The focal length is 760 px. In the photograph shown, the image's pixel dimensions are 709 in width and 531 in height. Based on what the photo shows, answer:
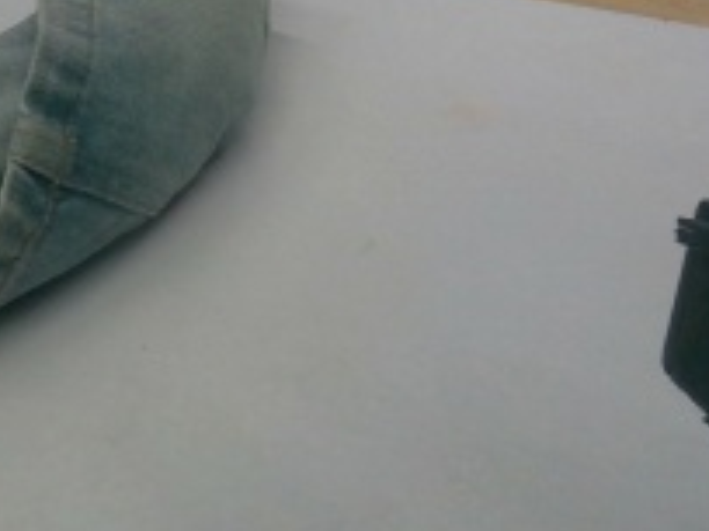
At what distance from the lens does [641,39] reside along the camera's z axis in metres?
0.376

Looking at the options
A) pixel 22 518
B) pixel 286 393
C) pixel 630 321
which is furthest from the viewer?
pixel 630 321

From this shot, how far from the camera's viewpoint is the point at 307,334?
0.222 m

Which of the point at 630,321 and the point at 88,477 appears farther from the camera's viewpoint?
the point at 630,321

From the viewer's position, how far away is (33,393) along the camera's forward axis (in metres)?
0.200

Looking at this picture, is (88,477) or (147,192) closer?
(88,477)

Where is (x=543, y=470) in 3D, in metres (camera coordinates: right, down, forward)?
(0.044, 0.049, 0.190)

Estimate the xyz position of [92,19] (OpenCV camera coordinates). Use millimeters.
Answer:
(-80, -75, 218)

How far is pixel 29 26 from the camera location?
8.60 inches

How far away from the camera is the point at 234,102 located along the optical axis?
0.280 meters

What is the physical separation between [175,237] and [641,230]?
0.154m

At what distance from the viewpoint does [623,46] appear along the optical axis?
14.63 inches

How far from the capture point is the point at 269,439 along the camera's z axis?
0.633ft

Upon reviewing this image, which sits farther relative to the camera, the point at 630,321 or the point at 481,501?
the point at 630,321

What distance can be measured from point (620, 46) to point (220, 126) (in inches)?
8.10

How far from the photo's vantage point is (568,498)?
184mm

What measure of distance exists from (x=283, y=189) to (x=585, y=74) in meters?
0.156

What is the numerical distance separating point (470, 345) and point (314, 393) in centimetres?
4.8

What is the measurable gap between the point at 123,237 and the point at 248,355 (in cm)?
7.2

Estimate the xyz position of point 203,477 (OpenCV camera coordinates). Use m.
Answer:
(-0.037, 0.052, 0.183)

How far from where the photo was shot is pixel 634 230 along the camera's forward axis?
263 mm

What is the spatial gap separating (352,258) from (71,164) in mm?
94

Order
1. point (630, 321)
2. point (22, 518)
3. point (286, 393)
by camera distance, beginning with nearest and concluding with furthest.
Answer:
point (22, 518) < point (286, 393) < point (630, 321)
